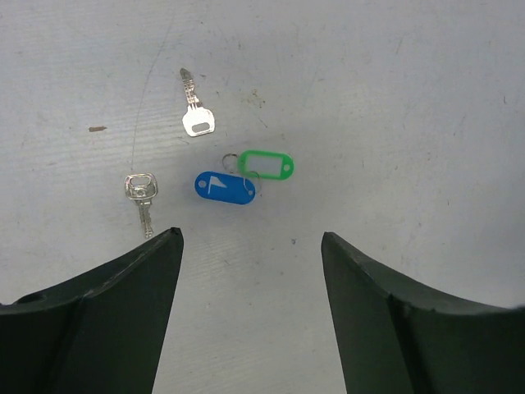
**Question:** To slide the small silver key at pixel (143, 190) until it touches the green tag at pixel (263, 164), which way, left or right, must the small silver key at pixel (143, 190) be pushed as seen in the image?
**Answer:** Right

**Question:** To shift a zoomed-in viewing window from the green tag at pixel (263, 164) over to the small silver key at pixel (143, 190), would the window move right or left?
**Answer:** Left

